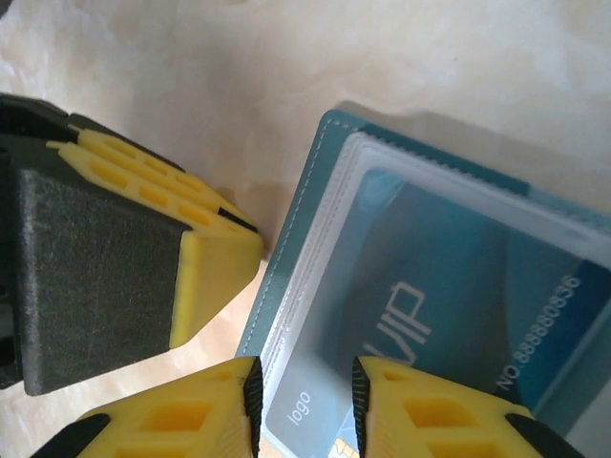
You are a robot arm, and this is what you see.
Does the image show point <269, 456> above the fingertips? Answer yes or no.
no
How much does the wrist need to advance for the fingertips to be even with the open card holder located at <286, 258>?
2.8 centimetres
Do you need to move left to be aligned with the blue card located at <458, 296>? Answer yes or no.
no
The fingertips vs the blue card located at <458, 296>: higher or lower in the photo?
lower
